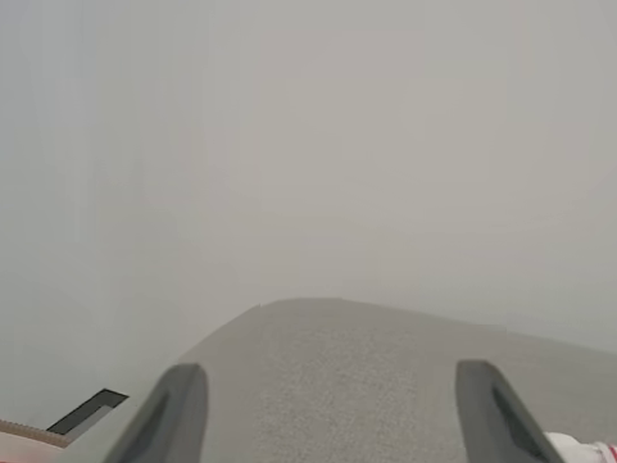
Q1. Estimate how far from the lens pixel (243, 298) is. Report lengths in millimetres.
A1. Looks like 815 mm.

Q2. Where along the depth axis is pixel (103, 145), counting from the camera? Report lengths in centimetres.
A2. Roughly 82.5 cm from the viewpoint.

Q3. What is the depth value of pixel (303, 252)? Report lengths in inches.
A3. 29.8 in from the camera.

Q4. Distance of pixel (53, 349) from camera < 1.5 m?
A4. Yes.

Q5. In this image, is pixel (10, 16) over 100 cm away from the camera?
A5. No.

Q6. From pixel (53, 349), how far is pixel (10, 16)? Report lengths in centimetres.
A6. Around 42.9 cm.

